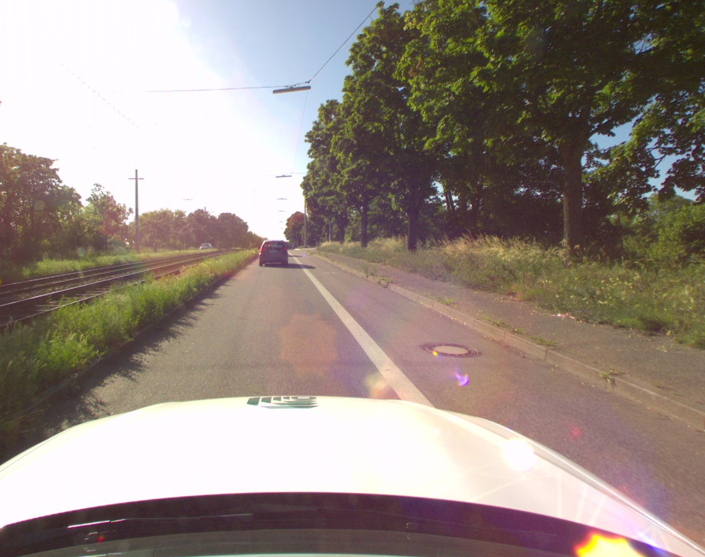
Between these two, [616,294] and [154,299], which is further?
[616,294]

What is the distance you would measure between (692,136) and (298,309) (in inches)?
485

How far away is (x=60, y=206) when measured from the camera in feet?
121

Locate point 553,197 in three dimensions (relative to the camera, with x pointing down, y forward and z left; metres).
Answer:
(-4.99, 28.08, -11.84)

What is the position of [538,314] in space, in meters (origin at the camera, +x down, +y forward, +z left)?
(0.57, 8.12, -3.08)

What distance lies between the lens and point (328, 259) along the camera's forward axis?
3017cm

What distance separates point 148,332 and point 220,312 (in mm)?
2240

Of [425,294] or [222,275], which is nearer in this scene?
[425,294]

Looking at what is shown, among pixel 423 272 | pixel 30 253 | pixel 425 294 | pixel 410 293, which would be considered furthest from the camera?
pixel 30 253

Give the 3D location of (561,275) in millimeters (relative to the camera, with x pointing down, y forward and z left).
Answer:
(-114, 9063, -3886)

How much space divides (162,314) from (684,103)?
13401 mm

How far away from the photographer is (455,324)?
8.00 m

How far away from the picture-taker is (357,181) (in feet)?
72.9

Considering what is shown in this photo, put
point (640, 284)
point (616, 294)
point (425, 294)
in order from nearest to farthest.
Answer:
point (616, 294) → point (640, 284) → point (425, 294)

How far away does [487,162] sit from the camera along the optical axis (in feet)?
60.8

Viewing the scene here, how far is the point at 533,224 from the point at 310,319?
17.8 meters

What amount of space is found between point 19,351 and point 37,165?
1467 inches

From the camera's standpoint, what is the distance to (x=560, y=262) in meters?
11.3

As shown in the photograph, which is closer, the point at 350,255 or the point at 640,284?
the point at 640,284

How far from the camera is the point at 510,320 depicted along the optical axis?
783 centimetres

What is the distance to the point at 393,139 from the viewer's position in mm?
19935

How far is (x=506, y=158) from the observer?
1076cm

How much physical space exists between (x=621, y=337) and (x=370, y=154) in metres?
14.6
